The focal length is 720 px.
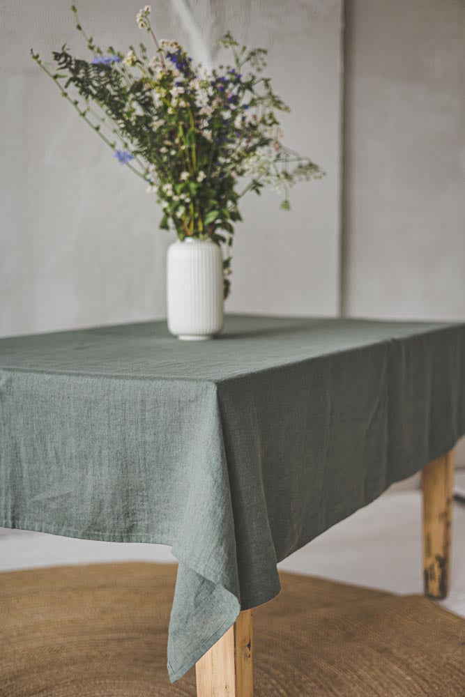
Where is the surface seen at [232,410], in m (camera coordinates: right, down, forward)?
(0.00, 0.09, 1.07)

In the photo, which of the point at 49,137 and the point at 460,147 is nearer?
the point at 49,137

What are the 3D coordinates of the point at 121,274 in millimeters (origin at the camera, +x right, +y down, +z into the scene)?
(-472, -313, 3061)

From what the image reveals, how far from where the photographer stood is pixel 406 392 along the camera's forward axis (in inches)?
70.0

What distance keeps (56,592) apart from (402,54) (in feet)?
9.59

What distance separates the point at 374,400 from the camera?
1604 mm

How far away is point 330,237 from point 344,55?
0.87 m

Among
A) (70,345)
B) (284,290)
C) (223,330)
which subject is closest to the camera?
(70,345)

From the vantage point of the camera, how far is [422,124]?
11.9 ft

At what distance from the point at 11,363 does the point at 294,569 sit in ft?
5.18

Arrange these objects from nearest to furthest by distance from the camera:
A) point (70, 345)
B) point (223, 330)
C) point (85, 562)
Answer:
point (70, 345)
point (223, 330)
point (85, 562)

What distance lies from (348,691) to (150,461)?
0.84m

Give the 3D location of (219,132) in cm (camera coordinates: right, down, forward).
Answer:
(-3, -52, 172)

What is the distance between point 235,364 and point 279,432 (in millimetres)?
145

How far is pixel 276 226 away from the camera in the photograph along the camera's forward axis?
10.9 feet

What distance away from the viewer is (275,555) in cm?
112

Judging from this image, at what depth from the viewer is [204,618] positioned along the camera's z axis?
3.50ft

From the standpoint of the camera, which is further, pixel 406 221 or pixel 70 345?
pixel 406 221

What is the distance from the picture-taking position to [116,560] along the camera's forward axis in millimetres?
2643

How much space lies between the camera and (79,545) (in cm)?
276

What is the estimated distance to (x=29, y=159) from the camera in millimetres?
2842

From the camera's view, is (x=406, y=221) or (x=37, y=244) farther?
(x=406, y=221)

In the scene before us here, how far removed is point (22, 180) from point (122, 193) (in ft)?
1.34
